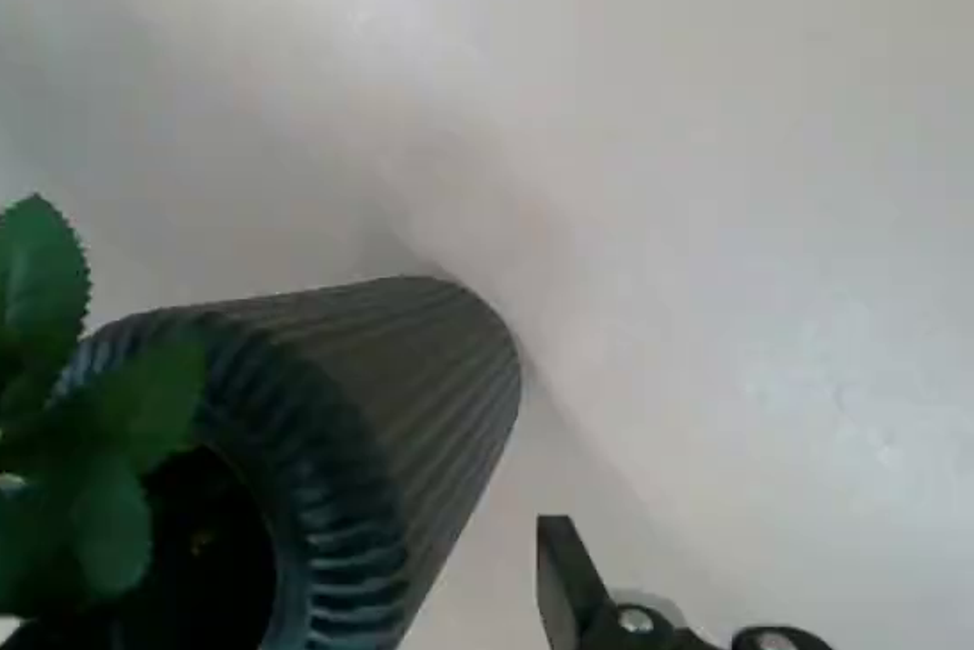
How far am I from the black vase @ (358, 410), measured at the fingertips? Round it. I'd put it at 3 cm.
